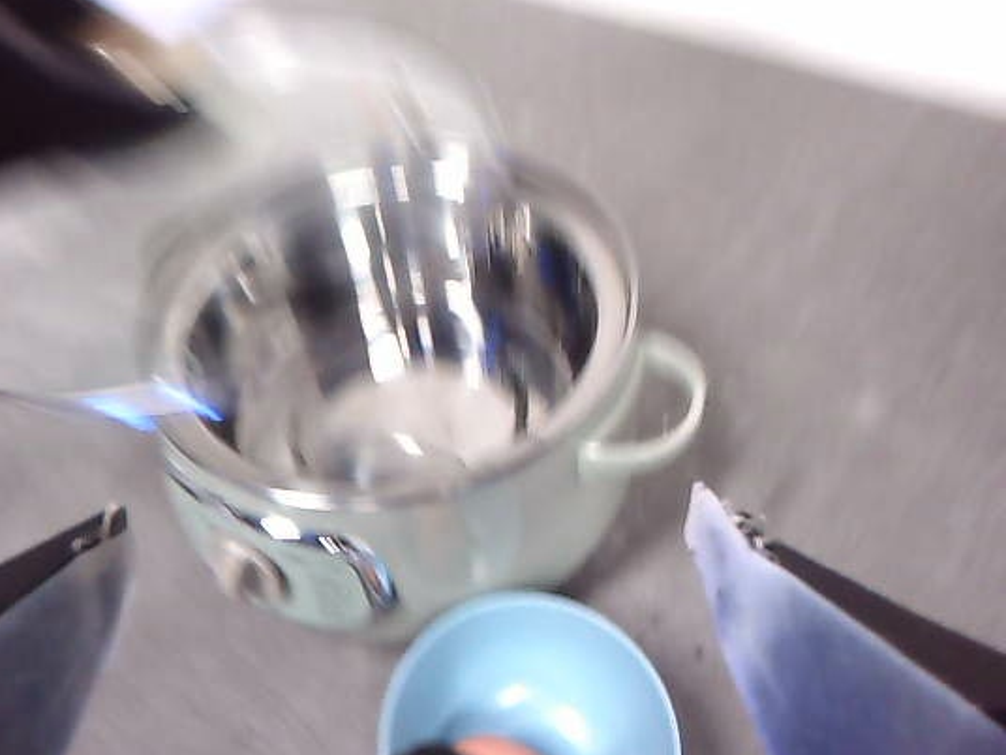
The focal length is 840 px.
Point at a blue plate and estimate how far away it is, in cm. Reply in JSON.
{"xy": [532, 669], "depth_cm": 39.0}
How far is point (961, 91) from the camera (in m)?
0.676
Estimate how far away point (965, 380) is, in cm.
49.7
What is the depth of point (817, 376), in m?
0.511
